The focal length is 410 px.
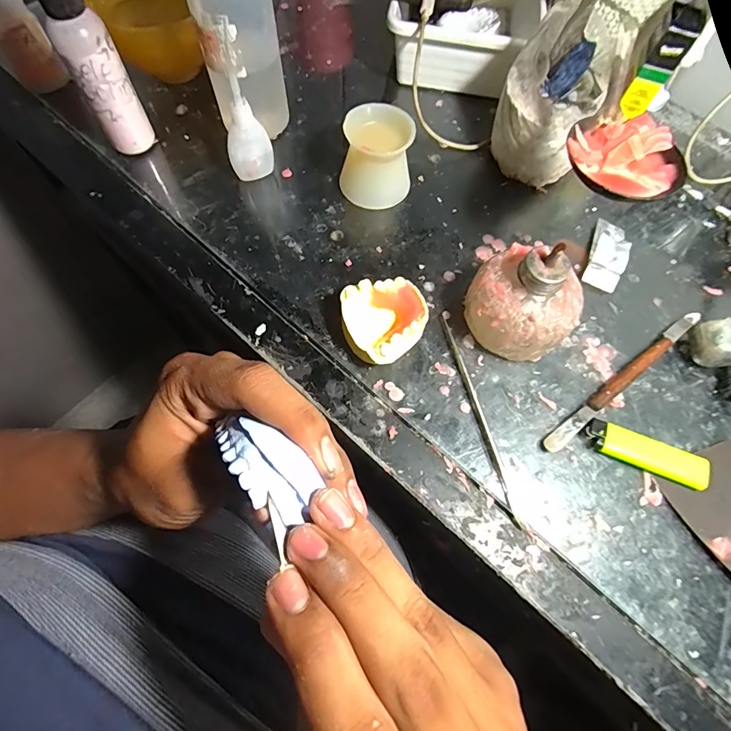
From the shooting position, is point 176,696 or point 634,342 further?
point 634,342

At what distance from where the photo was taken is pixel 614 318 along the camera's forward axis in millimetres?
330

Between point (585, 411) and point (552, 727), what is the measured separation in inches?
31.01

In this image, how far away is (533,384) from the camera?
0.305m

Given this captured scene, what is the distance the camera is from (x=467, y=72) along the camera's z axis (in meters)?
0.395

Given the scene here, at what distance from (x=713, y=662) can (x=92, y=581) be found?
1.191 ft

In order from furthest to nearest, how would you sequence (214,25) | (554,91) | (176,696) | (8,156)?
(8,156), (554,91), (214,25), (176,696)

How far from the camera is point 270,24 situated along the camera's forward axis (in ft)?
1.005

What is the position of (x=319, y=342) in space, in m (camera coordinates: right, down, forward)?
(-0.035, -0.017, 0.313)

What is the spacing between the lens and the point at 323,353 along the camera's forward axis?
31.2 centimetres

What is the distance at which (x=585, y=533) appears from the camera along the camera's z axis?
0.878 feet

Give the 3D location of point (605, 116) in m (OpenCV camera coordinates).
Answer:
(0.152, -0.157, 0.261)

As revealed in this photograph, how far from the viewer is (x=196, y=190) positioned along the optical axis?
35.6cm

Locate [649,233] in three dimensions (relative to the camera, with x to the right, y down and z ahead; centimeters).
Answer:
(24.9, -11.5, 36.2)

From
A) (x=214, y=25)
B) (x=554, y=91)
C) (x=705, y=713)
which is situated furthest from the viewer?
(x=554, y=91)

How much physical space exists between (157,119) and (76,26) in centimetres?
10.5

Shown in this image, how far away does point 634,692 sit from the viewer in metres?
0.237

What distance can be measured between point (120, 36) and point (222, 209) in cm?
16.1

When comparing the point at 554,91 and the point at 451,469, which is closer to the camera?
the point at 451,469

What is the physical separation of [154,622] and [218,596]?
0.035m

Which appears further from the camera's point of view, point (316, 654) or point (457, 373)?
point (457, 373)

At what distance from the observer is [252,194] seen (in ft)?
1.195

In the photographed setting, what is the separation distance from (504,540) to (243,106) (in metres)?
0.358
